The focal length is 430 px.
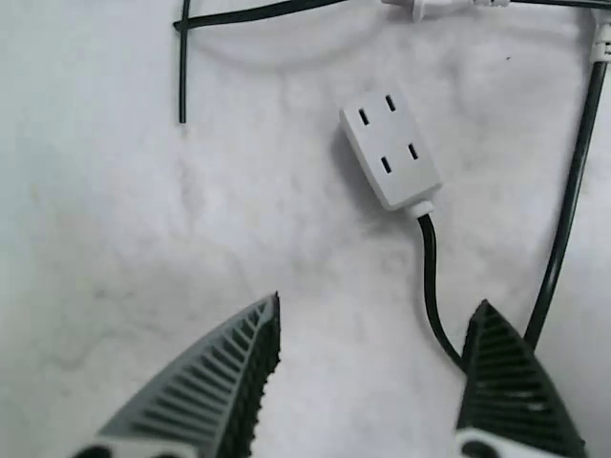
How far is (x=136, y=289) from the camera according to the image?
0.205 m

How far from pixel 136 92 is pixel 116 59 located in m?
0.017

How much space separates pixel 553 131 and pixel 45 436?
27.4 cm

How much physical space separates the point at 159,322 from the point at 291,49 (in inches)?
5.40

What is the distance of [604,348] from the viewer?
7.15 inches

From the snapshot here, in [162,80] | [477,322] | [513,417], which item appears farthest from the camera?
[162,80]

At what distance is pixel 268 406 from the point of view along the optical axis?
0.657ft

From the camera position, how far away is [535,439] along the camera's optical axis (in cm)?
7.7

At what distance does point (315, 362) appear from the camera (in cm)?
19.5

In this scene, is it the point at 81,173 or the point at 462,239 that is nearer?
the point at 462,239

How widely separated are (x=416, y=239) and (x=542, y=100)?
7.4 centimetres

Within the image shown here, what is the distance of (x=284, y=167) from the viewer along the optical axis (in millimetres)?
190

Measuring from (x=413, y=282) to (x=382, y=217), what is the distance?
31mm

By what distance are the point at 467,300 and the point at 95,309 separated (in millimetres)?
171

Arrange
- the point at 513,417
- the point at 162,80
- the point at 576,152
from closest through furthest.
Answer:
the point at 513,417 < the point at 576,152 < the point at 162,80

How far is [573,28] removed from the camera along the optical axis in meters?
0.170

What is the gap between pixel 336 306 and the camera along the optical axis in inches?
7.56

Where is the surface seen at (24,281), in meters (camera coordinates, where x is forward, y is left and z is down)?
(0.214, 0.133, 0.028)

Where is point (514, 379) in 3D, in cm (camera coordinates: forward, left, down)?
(9.0, -4.5, 3.2)

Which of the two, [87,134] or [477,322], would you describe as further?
[87,134]

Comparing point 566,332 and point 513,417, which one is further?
point 566,332

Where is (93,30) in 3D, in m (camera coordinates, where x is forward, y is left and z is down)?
(0.199, 0.093, -0.088)

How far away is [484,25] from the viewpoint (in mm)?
174
